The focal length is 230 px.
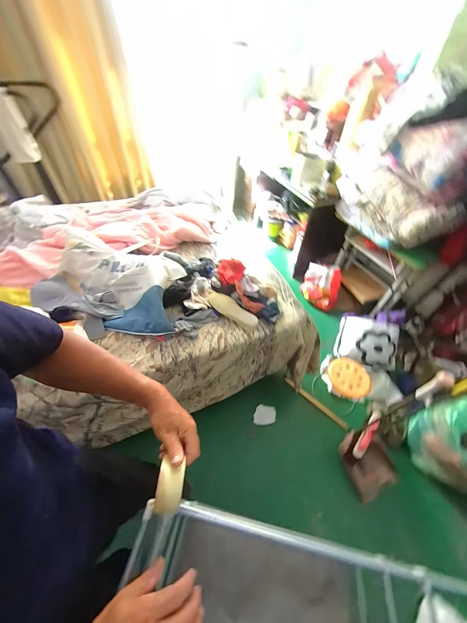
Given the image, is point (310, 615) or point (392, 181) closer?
point (310, 615)

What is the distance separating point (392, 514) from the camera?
5.110ft

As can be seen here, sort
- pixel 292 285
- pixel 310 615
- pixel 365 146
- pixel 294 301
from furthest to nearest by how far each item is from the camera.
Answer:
pixel 292 285
pixel 365 146
pixel 294 301
pixel 310 615

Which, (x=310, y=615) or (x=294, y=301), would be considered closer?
(x=310, y=615)

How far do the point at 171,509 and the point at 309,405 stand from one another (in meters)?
1.346

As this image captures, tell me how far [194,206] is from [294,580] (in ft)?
5.932

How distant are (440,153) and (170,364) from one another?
150.3 centimetres

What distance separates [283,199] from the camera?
256.4 cm

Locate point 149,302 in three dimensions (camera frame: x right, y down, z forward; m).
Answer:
(-0.334, -0.036, 0.905)

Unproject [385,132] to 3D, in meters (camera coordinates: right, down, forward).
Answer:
(0.850, -1.000, 1.263)

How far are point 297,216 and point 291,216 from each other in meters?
0.116

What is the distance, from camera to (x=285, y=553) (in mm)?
743

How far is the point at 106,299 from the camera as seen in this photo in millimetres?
979

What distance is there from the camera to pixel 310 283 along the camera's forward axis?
2097mm

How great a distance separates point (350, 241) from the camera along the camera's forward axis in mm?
1902

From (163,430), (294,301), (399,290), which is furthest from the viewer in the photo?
(399,290)

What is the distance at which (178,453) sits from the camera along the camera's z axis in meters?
0.382

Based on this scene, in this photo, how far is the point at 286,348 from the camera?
1134 millimetres

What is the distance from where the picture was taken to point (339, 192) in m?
1.701

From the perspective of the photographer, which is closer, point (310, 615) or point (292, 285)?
point (310, 615)

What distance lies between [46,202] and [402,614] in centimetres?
279.5

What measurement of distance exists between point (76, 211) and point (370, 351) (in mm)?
2111

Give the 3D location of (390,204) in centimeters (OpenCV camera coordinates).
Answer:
(88.8, -60.6, 128.0)
